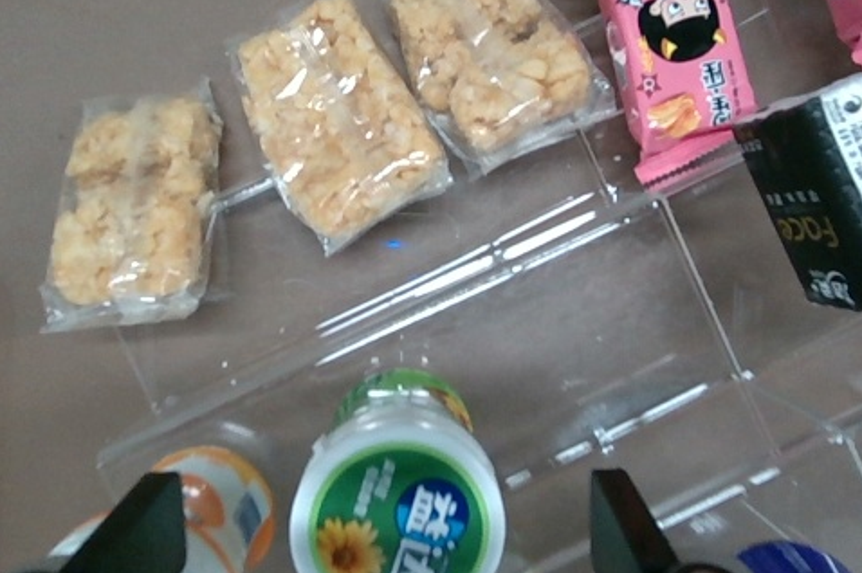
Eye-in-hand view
The off-center distance of the small black packet from the gripper centerline is 5.0 in right.
Depth-wise, along the approach, the small black packet lies in front of the fingers by 2.5 in.
In the wrist view, the vertical jog that puts the tool tip in line with the small black packet is 2.7 in up.
